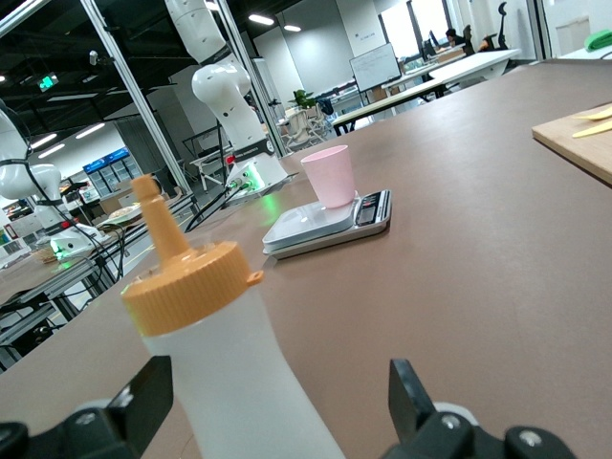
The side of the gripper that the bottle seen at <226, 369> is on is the left.
